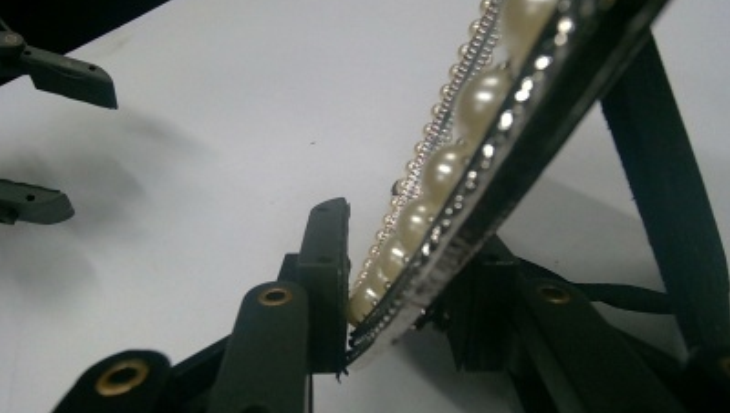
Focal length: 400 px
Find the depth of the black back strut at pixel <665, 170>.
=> 9.0 cm
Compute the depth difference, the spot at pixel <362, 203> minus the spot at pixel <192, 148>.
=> -5.1 cm
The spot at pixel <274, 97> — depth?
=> 26.0 cm
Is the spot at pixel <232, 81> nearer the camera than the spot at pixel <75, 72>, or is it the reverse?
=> The spot at pixel <75, 72>
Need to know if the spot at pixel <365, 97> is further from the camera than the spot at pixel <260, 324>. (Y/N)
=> Y
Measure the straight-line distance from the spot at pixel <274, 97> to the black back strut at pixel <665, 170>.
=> 22.2 cm
